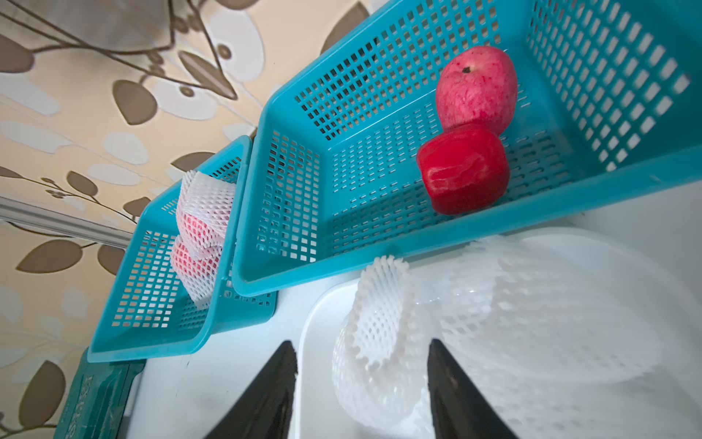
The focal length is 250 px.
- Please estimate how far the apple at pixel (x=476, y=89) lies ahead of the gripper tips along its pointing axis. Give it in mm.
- 166 mm
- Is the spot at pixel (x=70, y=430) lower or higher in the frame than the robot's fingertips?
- lower
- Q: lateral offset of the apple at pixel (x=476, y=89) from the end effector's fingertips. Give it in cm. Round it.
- 10 cm to the right
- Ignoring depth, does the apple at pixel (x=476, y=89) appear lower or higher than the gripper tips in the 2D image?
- higher
